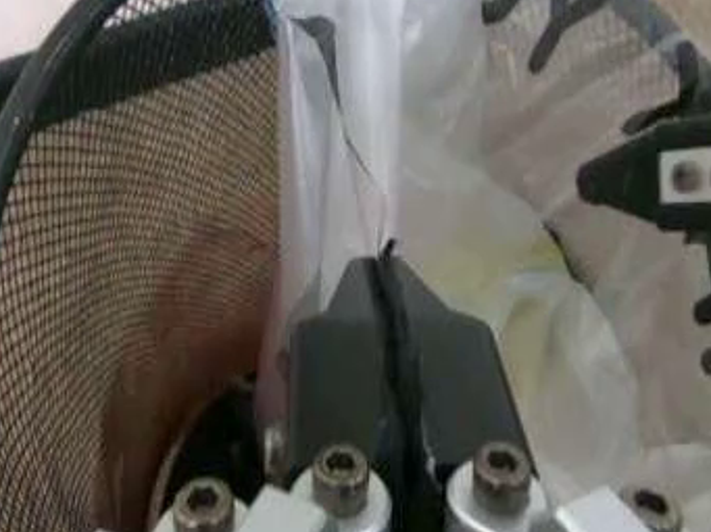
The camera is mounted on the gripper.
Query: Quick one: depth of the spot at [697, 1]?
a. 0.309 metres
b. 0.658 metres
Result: b.
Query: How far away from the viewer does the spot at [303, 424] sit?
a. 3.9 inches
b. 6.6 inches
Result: a.
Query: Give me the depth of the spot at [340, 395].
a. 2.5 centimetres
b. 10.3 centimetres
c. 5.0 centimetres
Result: b.
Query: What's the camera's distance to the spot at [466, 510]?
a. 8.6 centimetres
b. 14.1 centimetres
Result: a.
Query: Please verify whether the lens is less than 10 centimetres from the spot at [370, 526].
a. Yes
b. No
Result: a.
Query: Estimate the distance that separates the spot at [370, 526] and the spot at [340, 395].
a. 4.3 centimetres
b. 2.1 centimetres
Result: b.
